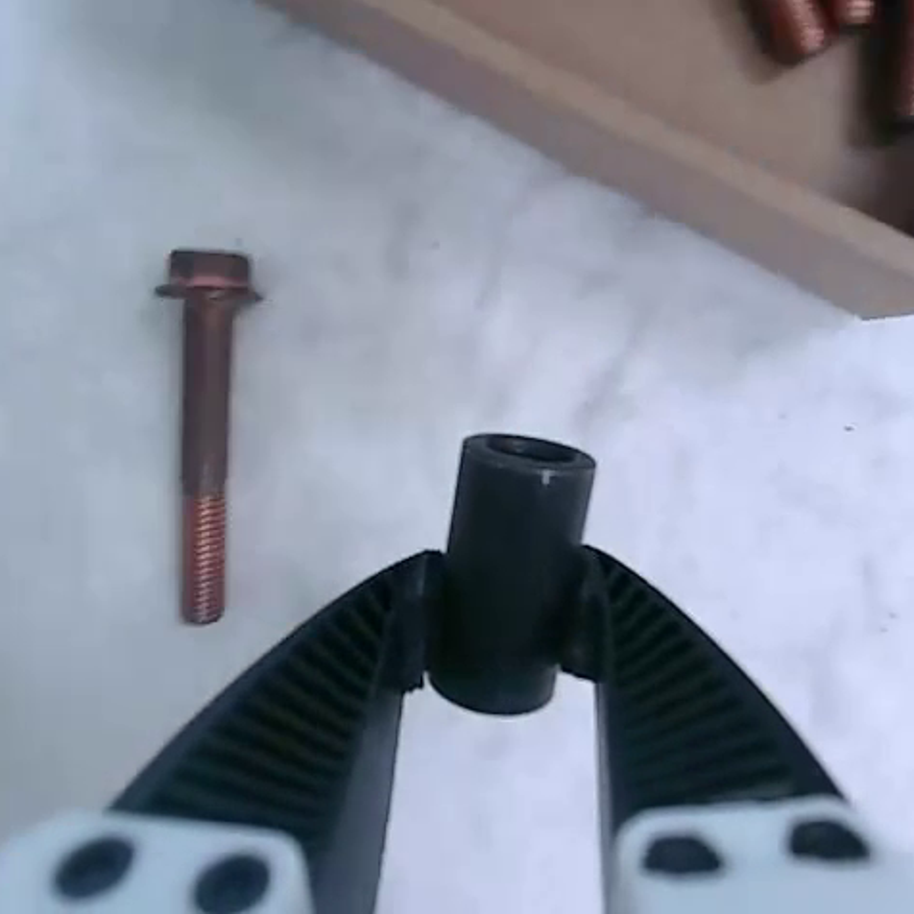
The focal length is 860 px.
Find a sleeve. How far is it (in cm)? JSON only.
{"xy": [523, 504], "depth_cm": 11.5}
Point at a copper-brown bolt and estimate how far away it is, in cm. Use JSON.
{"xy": [204, 442], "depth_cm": 17.2}
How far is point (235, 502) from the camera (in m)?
0.179
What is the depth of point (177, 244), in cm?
17.4
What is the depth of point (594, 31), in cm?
16.9
